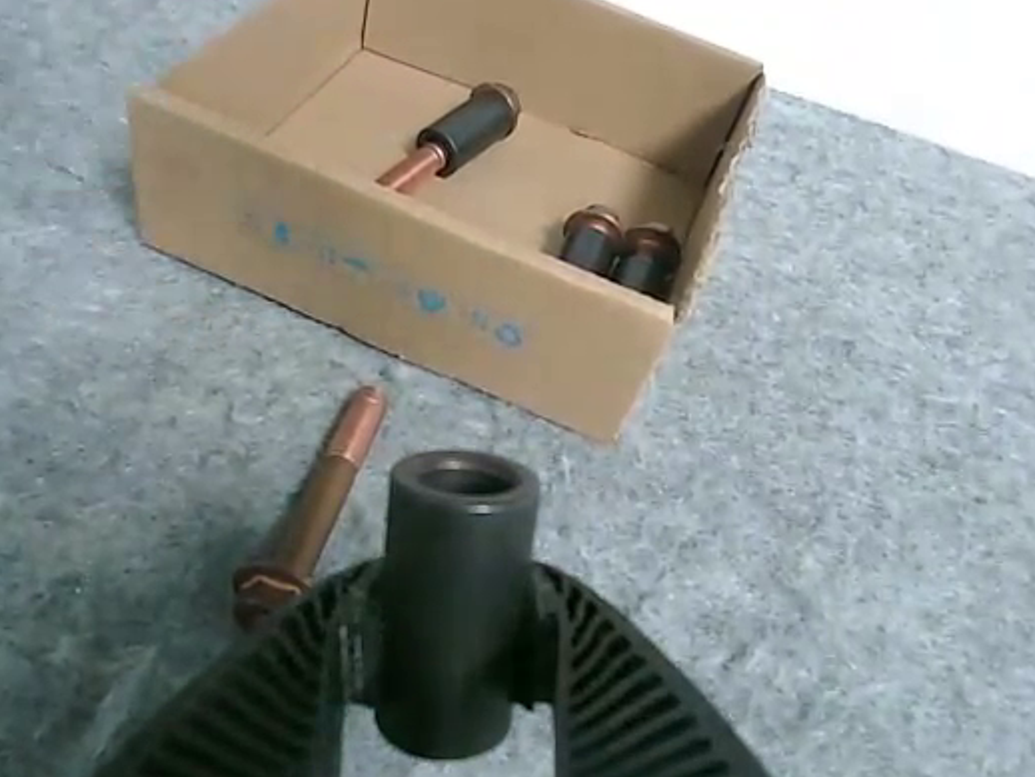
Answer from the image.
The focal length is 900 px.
Q: Could you check which is nearer to the camera, the black sleeve at (462, 532) or the spare bolt at (310, 514)?
A: The black sleeve.
Q: What length does the black sleeve at (462, 532) have?
A: ~4.1 cm.
Q: For a two-finger grasp, how wide is the black sleeve at (462, 532)?
A: ~2.0 cm.
Q: Find the real distance, not the image one, between the cardboard box at (396, 274) and the black sleeve at (462, 532).
A: ~13.6 cm.
